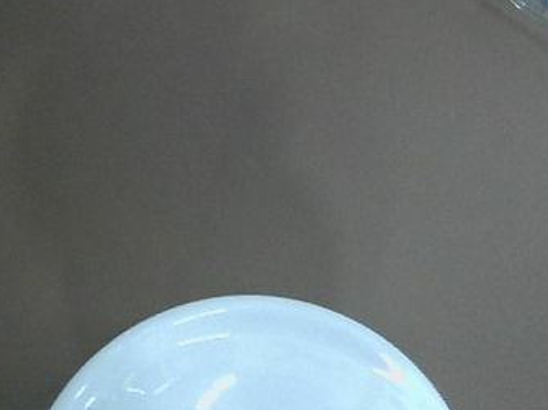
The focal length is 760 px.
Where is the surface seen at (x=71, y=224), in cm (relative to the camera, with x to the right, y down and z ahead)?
(-8.7, 0.9, 32.1)

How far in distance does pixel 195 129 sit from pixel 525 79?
0.147m

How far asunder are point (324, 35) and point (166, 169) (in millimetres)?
91

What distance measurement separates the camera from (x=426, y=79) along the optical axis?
337 millimetres

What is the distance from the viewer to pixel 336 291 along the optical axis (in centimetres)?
33.4

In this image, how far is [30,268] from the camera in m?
0.319

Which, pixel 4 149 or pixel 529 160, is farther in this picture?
pixel 529 160

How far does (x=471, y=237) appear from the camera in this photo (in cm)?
34.0

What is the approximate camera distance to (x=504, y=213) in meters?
0.342

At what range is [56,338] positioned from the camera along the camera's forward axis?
1.054ft

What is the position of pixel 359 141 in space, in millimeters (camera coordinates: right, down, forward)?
(37, -28, 334)

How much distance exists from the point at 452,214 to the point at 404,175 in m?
0.027

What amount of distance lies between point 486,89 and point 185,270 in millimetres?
153

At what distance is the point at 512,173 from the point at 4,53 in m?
0.227

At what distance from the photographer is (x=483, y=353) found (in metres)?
0.342

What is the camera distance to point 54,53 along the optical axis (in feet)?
1.047

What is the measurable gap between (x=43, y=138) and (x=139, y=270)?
0.232 ft

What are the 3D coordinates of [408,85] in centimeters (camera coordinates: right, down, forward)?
(5.8, -5.2, 33.6)

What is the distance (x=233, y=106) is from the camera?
32.8 centimetres
